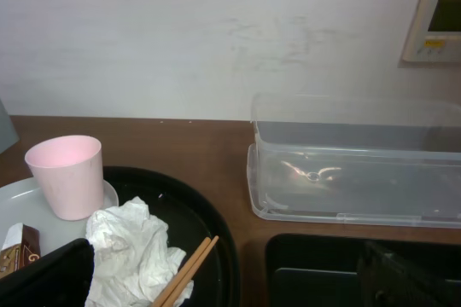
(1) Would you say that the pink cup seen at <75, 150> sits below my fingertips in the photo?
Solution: no
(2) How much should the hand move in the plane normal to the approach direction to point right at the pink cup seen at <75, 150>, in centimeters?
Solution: 18.6 left; 6.9 down
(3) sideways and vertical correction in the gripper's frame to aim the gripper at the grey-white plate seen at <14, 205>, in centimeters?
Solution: 27.0 left; 13.7 down
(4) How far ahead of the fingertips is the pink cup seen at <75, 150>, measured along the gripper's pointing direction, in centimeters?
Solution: 23.9
